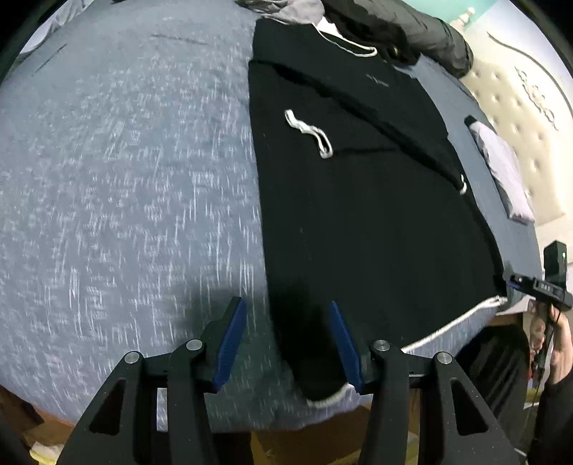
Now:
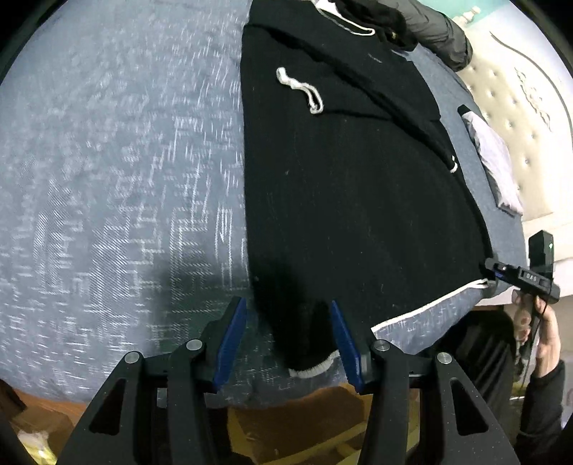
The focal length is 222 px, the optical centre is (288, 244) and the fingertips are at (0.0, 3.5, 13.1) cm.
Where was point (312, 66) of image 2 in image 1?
[319, 103]
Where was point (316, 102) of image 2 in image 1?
[325, 145]
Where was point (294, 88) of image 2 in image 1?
[304, 132]
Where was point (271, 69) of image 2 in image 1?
[280, 111]
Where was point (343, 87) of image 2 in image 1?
[350, 122]
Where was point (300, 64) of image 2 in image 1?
[307, 103]
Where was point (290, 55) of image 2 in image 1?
[297, 93]
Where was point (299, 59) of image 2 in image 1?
[306, 97]
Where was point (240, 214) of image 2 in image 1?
[260, 270]
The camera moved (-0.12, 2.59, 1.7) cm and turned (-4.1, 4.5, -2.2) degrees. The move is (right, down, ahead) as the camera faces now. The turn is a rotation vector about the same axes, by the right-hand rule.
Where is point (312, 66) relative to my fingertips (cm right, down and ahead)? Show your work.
In image 1: (319, 103)
Lens distortion: too large to triangulate
Depth by eye ≈ 19.7 cm
Right of the camera ≈ 2.9 cm
Down from the camera ≈ -21.0 cm
From the fingertips = (right, down, depth) - fingertips = (2.9, -21.0, 19.7) - (0.0, 3.5, 13.1) = (2.9, -24.5, 6.6) cm
Between the fingers? no
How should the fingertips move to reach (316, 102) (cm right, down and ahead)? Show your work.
In image 1: (325, 145)
Lens distortion: too large to triangulate
Depth by eye ≈ 18.5 cm
Right of the camera ≈ 2.8 cm
Down from the camera ≈ -14.1 cm
From the fingertips = (right, down, depth) - fingertips = (2.8, -14.1, 18.5) - (0.0, 3.5, 13.1) = (2.8, -17.6, 5.4) cm
Between the fingers? no
